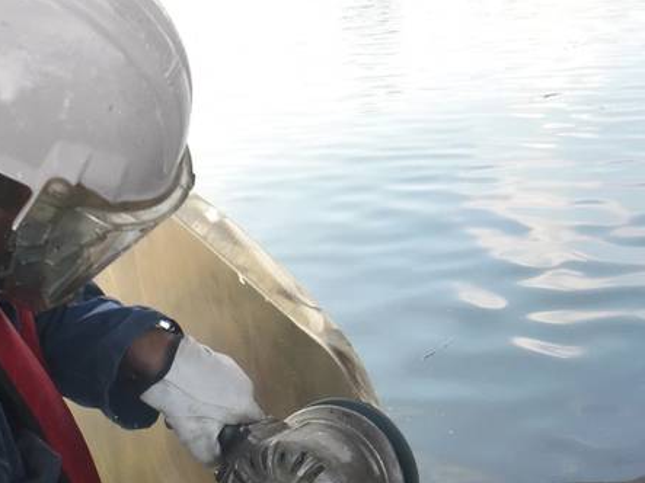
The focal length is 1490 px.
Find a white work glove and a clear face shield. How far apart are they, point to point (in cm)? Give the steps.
White work glove: at (203, 397), depth ≈ 144.6 cm
Clear face shield: at (77, 239), depth ≈ 123.6 cm
Difference in the image plane ≈ 18.2 cm
Depth difference = 144.6 − 123.6 = 21.0 cm
Total distance = √(difference in the image plane² + depth difference²) = √(18.2² + 21.0²) = 27.8 cm
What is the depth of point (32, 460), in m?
1.23
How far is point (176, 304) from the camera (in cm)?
173.4
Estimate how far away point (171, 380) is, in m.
1.46
